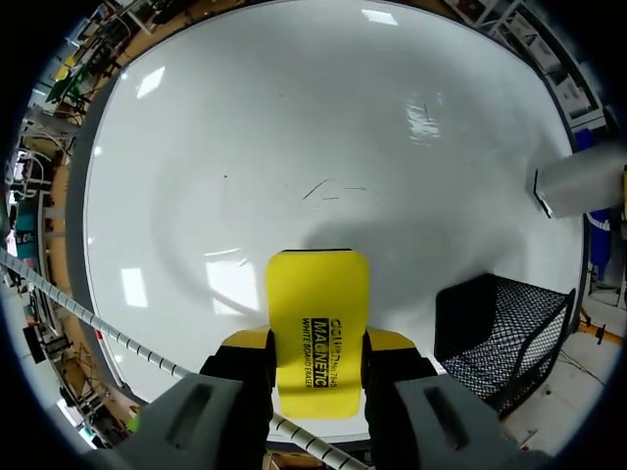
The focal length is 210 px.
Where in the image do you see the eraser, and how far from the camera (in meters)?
(315,328), 0.086 meters

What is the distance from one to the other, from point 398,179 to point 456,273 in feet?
0.302

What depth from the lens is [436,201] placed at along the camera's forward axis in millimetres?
143

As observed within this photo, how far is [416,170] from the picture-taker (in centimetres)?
14.2

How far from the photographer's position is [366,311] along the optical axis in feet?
0.287

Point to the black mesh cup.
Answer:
(505,328)

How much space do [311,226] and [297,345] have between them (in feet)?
0.273

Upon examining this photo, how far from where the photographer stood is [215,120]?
5.67 inches

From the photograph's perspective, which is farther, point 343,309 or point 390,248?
point 390,248

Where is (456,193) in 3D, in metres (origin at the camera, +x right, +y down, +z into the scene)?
(0.115, -0.039, 0.142)

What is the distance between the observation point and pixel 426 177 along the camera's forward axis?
5.60 inches

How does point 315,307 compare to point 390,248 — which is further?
point 390,248

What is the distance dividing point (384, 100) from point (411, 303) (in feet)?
0.557

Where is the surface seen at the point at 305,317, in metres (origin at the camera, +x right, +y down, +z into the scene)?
(-0.006, 0.034, 0.086)

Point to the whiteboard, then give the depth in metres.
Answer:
[295, 147], 0.144 metres

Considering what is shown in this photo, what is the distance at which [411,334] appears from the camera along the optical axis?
0.146 meters

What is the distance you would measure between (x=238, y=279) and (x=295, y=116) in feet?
0.446

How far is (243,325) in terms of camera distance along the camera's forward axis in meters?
0.149

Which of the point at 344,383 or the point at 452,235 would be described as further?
the point at 452,235

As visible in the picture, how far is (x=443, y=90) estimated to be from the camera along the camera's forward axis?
0.138 meters
